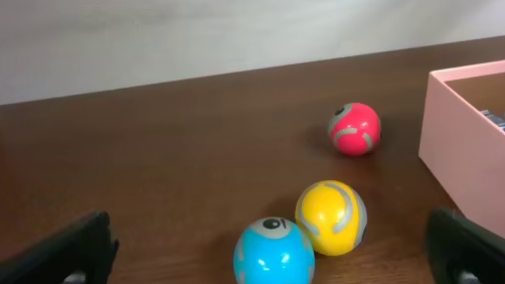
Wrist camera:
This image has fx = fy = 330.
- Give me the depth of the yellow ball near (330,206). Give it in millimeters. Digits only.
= 249
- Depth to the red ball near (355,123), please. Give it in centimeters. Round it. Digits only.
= 35
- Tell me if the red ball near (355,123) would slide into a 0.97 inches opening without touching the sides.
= no
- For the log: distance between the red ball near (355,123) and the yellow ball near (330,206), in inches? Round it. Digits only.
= 5
